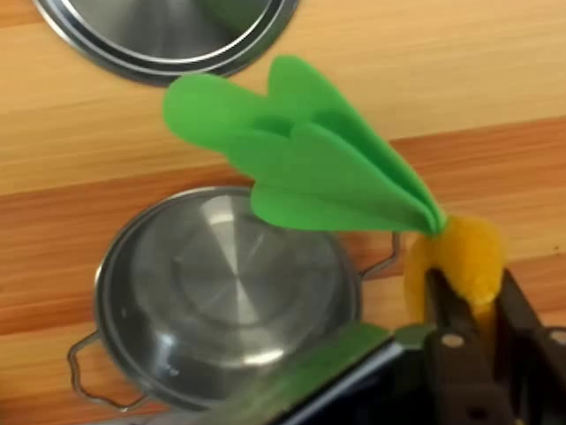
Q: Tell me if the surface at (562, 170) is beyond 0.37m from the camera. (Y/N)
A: N
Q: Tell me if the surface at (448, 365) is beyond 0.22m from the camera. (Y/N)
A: N
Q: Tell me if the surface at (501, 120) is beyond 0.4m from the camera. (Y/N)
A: N
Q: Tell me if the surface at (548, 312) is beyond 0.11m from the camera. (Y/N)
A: Y
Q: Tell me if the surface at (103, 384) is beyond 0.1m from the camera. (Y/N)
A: Y
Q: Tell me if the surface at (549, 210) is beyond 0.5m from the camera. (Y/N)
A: N
